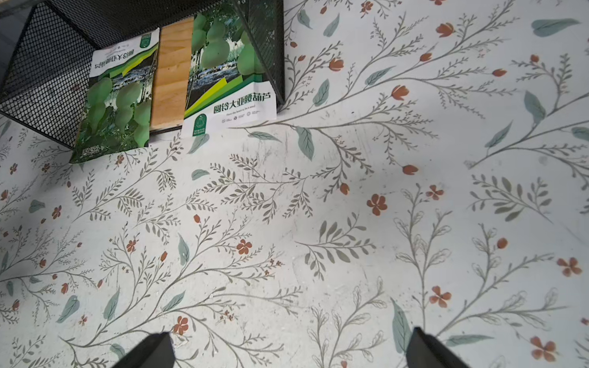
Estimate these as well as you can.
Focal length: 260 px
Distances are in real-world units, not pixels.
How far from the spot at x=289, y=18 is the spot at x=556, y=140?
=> 29.1 centimeters.
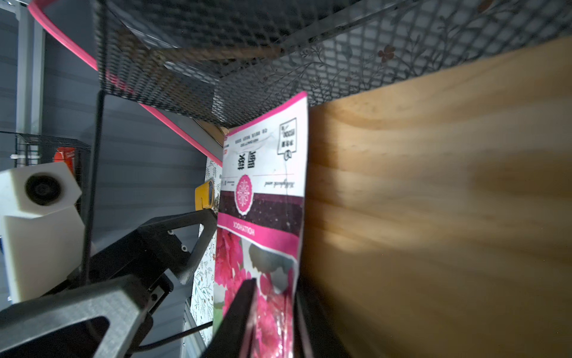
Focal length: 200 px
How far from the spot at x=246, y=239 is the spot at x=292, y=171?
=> 4.9 centimeters.
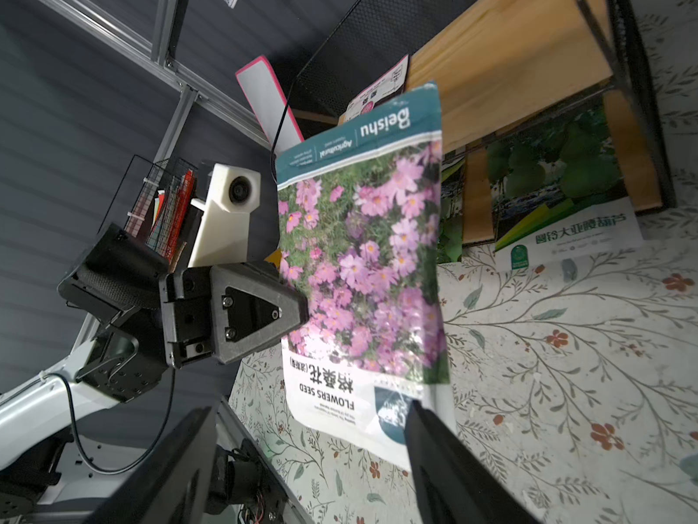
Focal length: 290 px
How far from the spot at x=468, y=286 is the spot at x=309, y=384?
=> 27.8 centimeters.
